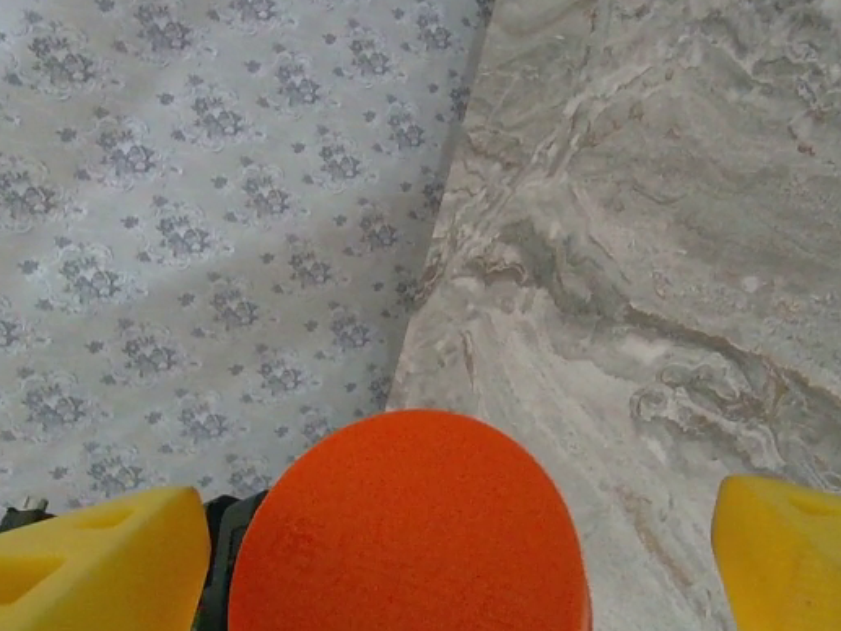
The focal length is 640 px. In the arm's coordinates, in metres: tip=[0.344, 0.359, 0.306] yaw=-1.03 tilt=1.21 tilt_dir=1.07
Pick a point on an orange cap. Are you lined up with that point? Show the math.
Orange cap: pixel (415, 540)
Going straight down, the gripper lands at: (460, 512)
Error right in the image ≈ -0.003 m
Error up in the image ≈ -0.003 m
Image right, in the arm's axes = (cos(yaw), sin(yaw)) = (cos(-1.03), sin(-1.03)) = (0.515, -0.857)
Image up, in the arm's axes = (-sin(yaw), cos(yaw)) = (0.857, 0.515)
Move = error right × image right + error up × image up = -0.003 × (0.515, -0.857) + (-0.003) × (0.857, 0.515) = (-0.004, 0.001) m
Goal = tip + move = (0.344, 0.359) + (-0.004, 0.001) = (0.340, 0.360) m
Distance to move = √((-0.004)² + 0.001²) = 0.004 m
Lined up (within 0.02 m)? 0.004 < 0.02, so yes
